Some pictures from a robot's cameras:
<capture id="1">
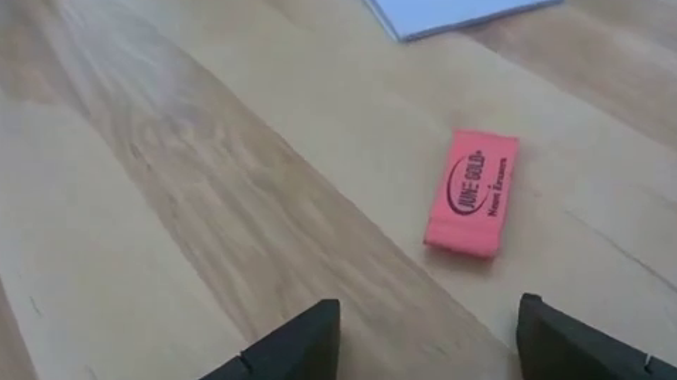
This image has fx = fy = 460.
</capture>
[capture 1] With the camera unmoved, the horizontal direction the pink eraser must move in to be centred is left.
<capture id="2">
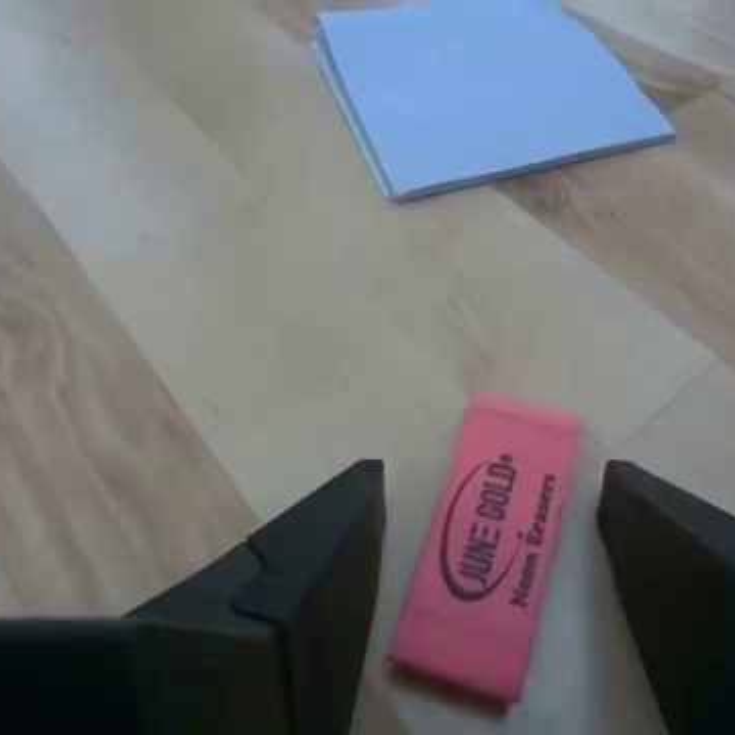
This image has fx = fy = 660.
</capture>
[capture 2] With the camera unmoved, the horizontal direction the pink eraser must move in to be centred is left.
